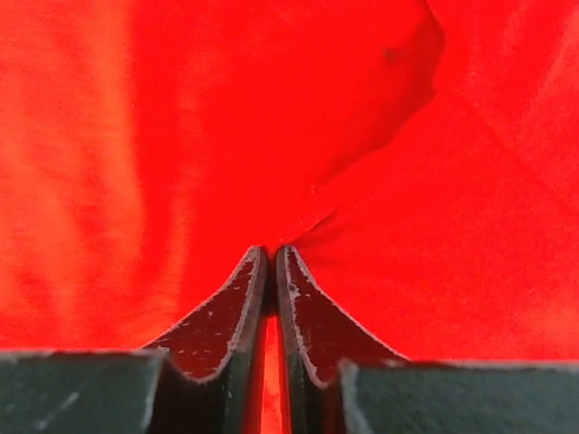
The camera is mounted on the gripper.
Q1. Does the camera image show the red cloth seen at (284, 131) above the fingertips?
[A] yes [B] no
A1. [A] yes

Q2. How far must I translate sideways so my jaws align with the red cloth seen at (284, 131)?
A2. 0.4 centimetres to the right.

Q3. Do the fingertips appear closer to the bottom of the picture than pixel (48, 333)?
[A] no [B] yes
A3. [A] no

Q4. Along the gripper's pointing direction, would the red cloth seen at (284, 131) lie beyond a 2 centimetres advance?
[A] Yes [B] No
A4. [A] Yes

